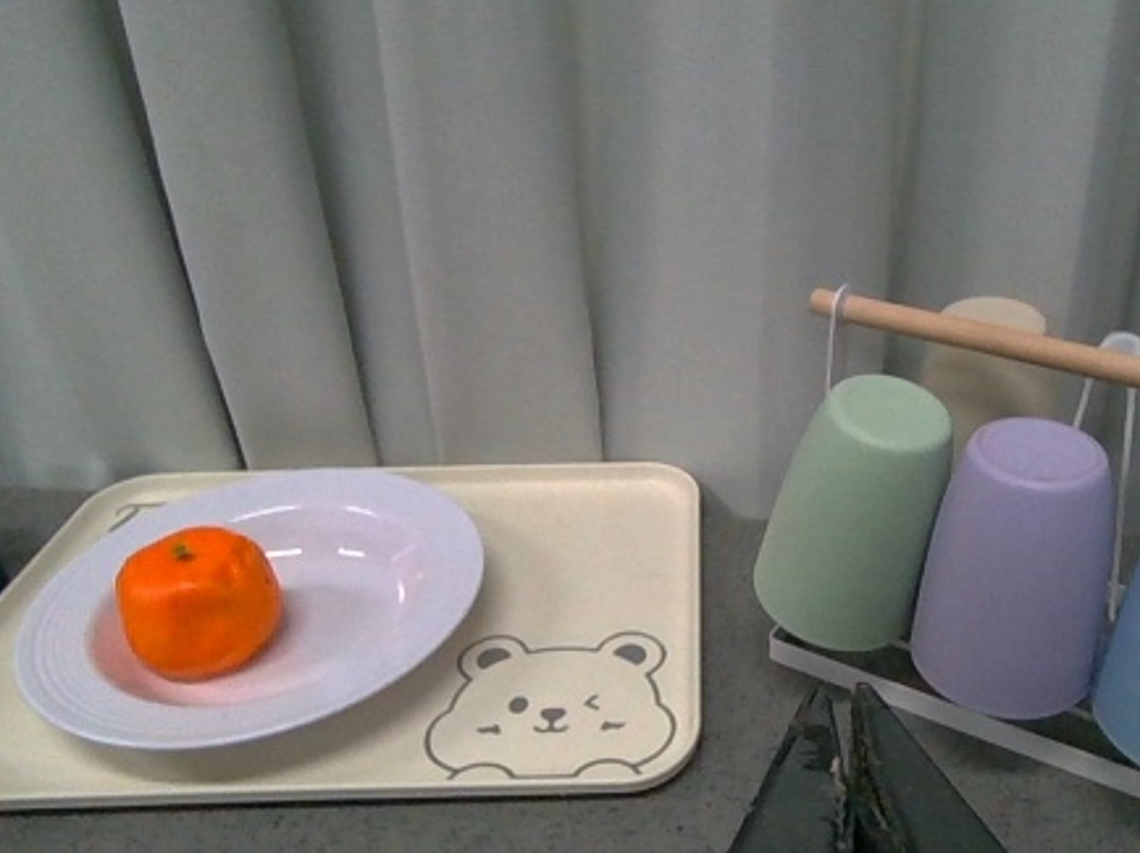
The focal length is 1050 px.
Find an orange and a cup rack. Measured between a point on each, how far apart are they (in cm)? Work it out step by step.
Orange: pixel (195, 591), depth ~ 49.4 cm
Cup rack: pixel (1067, 744), depth ~ 46.6 cm
Gap in the image plane ~ 41.0 cm
Depth gap = 49.4 - 46.6 = 2.8 cm
Distance = sqrt(gap in the image plane**2 + depth gap**2) = sqrt(41.0**2 + 2.8**2) = 41.1 cm
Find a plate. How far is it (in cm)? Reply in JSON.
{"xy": [376, 560], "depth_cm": 60.4}
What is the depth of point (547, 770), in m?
0.474
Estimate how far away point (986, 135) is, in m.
0.552
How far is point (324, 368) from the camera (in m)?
0.628
